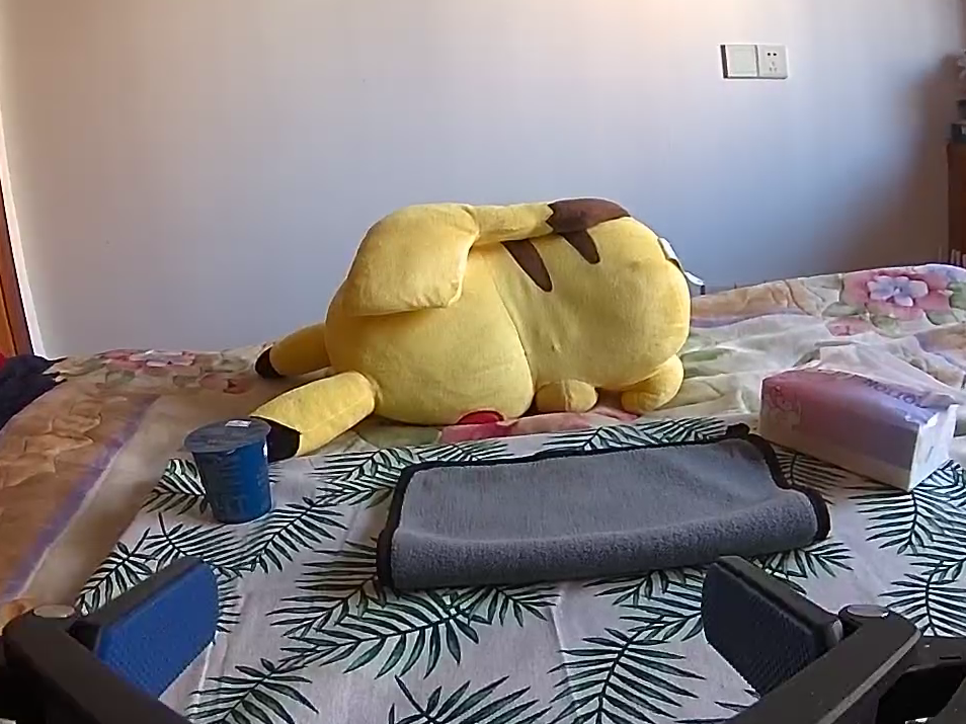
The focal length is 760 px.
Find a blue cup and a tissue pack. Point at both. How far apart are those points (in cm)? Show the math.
Blue cup: pixel (231, 469), depth ≈ 53.5 cm
Tissue pack: pixel (854, 423), depth ≈ 52.4 cm
Offset in the image plane ≈ 47.0 cm
Depth offset = 53.5 - 52.4 = 1.1 cm
Total distance = √(offset in the image plane² + depth offset²) = √(47.0² + 1.1²) = 47.0 cm
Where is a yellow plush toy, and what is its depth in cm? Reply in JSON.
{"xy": [509, 317], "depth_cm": 74.2}
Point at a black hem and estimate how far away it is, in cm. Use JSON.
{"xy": [386, 541], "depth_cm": 45.7}
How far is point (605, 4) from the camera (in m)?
1.541
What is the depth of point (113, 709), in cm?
7.0
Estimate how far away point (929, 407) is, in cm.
49.7
